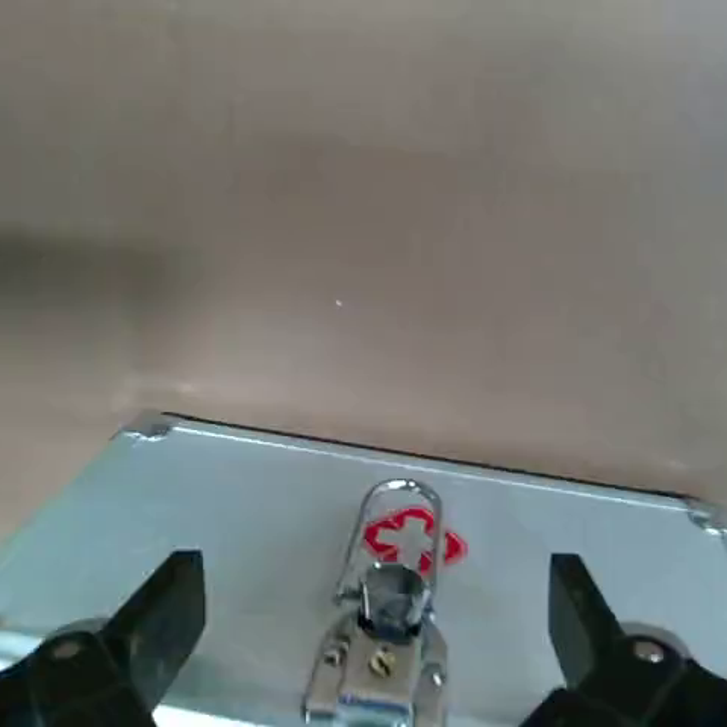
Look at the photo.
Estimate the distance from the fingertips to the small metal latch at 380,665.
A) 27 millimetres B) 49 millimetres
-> A) 27 millimetres
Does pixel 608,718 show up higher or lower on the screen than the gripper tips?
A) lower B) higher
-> A) lower
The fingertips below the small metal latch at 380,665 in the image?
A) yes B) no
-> B) no
